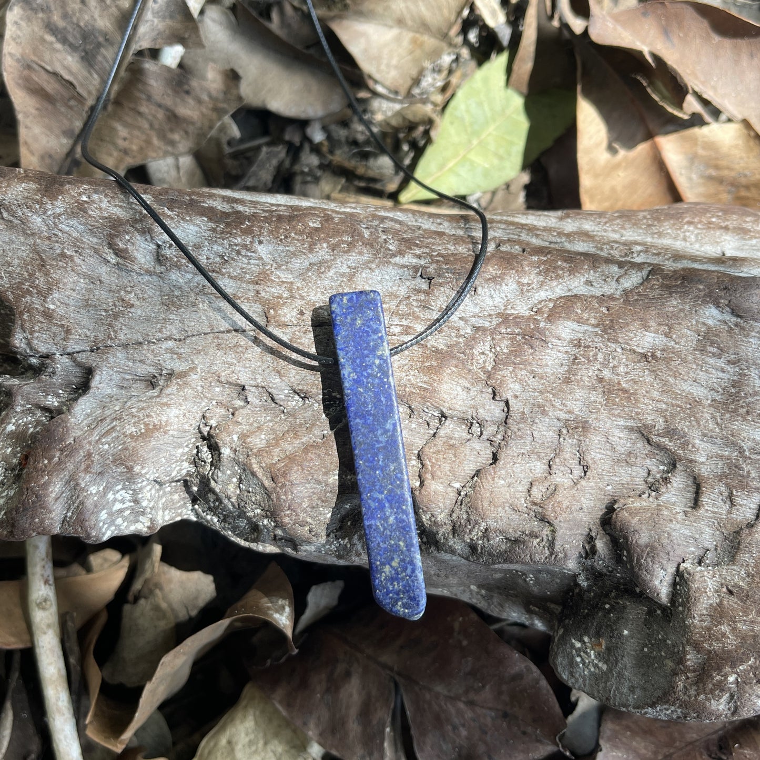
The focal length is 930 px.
- For this image, determine the depth of the lapis lazuli pendant. (Unit: meters)
- The lapis lazuli pendant appears at a camera distance of 0.155 metres.
- Compare the depth of the green leaf at (489, 134) and the curled dry leaf at (182, 658). Which is farther?
- Comparing the green leaf at (489, 134) with the curled dry leaf at (182, 658), the object at greater depth is the green leaf.
- From this vantage point, how far off is the point at (725, 433)? (Unit: meters)
- The distance between the lens and the point at (725, 433) is 0.156 metres.
- Compare the point at (701, 153) with the point at (130, 242): which one is closer to the camera?
- In the comparison between the point at (701, 153) and the point at (130, 242), the closer to the camera is the point at (130, 242).
- At what distance from the camera does the point at (375, 48) appear? (Unit: meters)
- The point at (375, 48) has a depth from the camera of 0.213 metres.
